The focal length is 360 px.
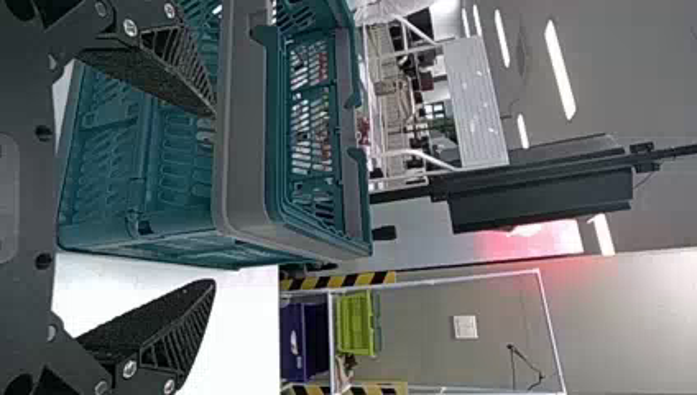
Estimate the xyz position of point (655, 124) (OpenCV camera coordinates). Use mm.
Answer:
(2271, -540, 2666)

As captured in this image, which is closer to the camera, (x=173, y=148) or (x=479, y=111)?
(x=173, y=148)

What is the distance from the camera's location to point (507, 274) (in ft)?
6.221

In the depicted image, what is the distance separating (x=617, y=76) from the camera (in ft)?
10.237

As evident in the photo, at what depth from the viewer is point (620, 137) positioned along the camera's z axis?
10.094 feet

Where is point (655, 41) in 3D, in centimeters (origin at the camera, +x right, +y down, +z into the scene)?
(225.9, -115.4, 265.7)

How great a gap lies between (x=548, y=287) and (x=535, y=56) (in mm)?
4079

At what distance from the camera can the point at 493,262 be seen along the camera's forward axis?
2.129 metres

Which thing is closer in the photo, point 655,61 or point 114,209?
point 114,209

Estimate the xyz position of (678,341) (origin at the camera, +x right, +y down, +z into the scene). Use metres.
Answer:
(1.597, 0.717, 1.749)

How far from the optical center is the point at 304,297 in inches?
85.46

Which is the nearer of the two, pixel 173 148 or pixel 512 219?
pixel 173 148

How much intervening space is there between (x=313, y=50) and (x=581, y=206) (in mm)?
1307

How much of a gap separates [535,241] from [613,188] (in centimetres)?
73.6

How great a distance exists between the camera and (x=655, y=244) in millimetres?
2573

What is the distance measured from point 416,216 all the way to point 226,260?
1881 mm

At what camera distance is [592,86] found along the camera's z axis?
3.545 m

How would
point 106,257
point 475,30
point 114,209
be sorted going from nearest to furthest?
point 114,209
point 106,257
point 475,30

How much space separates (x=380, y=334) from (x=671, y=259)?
1.604 metres

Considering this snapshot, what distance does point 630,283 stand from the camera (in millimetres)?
1865

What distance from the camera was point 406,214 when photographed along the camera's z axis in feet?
7.684

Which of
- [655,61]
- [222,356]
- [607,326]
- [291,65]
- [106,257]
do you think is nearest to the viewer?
[106,257]

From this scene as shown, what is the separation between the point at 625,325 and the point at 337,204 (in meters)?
2.006
